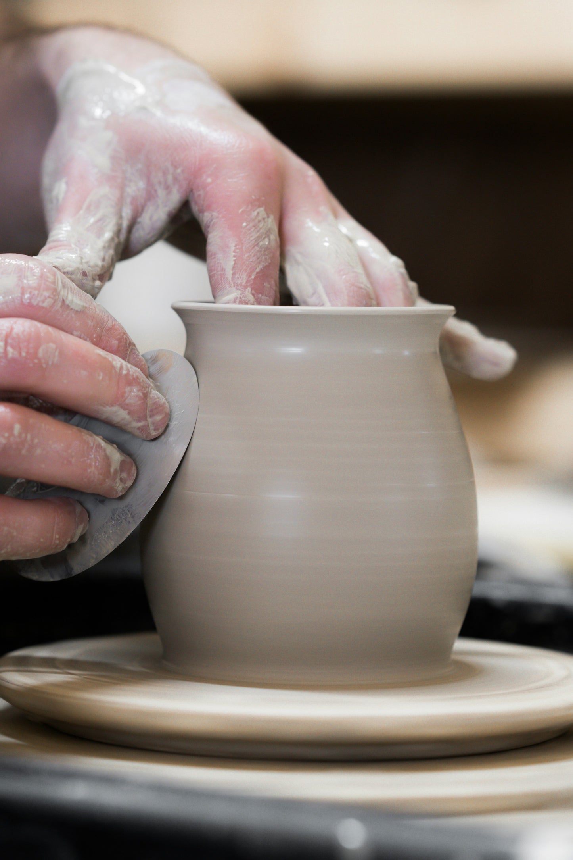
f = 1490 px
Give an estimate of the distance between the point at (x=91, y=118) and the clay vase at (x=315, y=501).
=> 7.6 inches
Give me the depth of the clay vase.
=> 18.0 inches
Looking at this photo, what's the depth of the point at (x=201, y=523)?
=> 18.3 inches
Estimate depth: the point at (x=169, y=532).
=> 18.7 inches
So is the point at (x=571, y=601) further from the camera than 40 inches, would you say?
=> No
